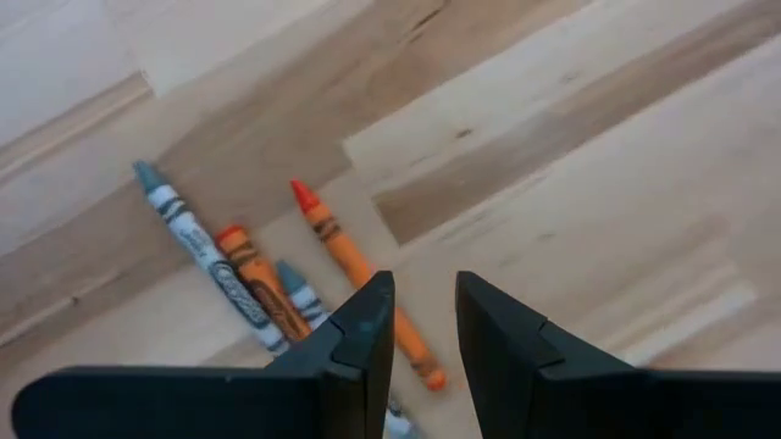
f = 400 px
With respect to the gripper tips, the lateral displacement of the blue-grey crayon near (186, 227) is eight centimetres to the left.
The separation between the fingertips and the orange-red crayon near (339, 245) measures five centimetres.
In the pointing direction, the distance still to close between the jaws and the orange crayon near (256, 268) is three centimetres.
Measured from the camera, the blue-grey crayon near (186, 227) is fourteen centimetres away.
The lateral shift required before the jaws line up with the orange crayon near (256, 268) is six centimetres to the left.
